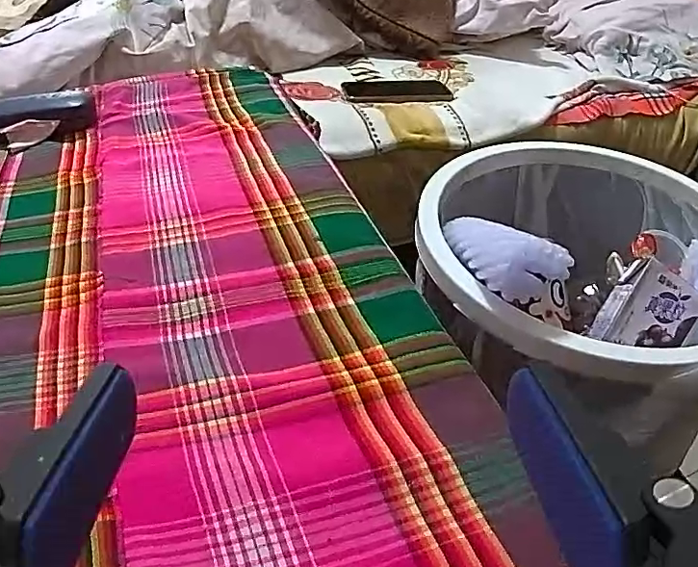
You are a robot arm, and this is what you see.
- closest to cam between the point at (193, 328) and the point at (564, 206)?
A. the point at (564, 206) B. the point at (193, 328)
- B. the point at (193, 328)
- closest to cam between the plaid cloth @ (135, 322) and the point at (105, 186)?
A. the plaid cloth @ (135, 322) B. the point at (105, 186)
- A. the plaid cloth @ (135, 322)
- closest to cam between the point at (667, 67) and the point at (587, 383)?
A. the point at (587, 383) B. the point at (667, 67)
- A. the point at (587, 383)
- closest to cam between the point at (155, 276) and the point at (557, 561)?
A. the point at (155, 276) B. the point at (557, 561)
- B. the point at (557, 561)
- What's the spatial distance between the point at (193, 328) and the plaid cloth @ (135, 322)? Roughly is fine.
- 3 cm
